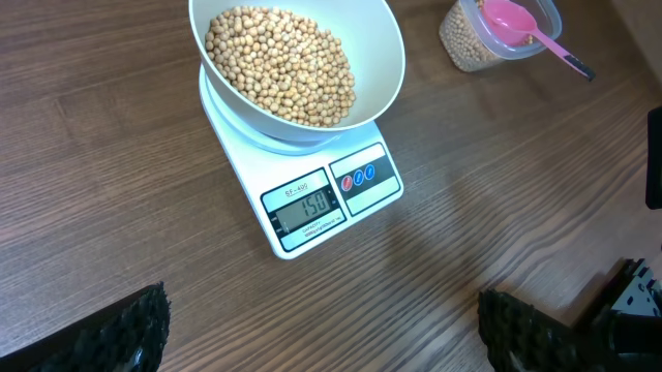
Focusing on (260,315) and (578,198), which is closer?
(260,315)

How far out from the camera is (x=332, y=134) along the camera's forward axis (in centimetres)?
25.2

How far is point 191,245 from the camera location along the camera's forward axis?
0.273m

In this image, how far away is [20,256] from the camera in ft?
0.756

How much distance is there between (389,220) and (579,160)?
363mm

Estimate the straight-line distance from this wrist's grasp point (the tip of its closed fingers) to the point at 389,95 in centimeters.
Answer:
20.3

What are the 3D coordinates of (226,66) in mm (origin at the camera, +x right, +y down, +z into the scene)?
(-82, -93, 258)

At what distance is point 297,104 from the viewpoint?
274mm

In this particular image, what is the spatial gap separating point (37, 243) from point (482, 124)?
0.475 metres

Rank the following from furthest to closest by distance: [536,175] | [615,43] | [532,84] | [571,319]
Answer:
[615,43]
[532,84]
[536,175]
[571,319]

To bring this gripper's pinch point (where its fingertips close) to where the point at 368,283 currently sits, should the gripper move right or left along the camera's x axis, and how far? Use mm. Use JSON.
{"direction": "right", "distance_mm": 37}

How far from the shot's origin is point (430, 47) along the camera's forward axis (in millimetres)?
445

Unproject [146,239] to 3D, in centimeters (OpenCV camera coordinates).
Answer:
(-14.6, 4.1, 26.2)

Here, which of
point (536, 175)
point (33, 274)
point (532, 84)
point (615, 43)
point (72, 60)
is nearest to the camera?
point (33, 274)

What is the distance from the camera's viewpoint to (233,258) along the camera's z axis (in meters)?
0.283

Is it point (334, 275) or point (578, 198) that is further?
point (578, 198)

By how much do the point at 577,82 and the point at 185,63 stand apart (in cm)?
61.0

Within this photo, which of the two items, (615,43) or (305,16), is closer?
(305,16)

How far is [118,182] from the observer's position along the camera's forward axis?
26.5cm

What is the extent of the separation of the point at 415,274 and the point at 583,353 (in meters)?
0.294

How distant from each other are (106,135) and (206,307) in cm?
16.1

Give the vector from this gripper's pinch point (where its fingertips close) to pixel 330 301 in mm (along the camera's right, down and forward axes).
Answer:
(0, 70, 210)

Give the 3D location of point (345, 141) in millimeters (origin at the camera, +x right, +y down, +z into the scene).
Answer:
(14, -45, 327)

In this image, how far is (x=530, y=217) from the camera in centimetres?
43.4

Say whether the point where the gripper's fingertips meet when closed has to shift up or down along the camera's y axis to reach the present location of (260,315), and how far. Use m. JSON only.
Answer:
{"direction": "down", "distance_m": 0.074}

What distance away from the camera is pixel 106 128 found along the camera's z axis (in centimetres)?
27.1

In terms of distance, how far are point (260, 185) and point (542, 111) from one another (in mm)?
453
